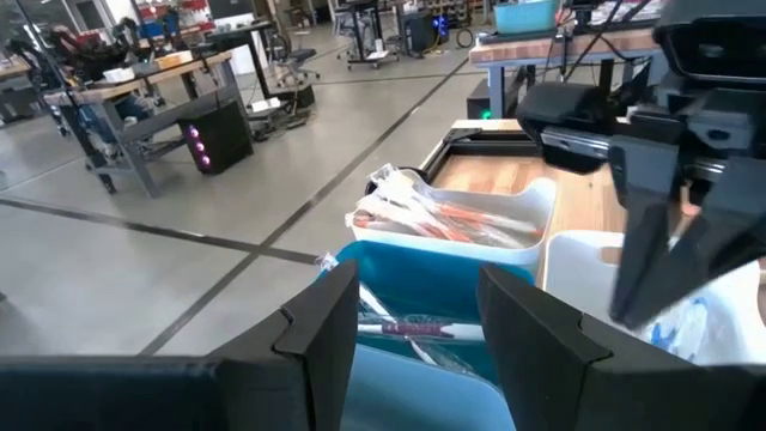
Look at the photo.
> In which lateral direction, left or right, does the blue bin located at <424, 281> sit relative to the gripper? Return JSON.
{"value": "right"}
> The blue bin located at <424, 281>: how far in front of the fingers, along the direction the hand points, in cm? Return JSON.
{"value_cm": 24.3}
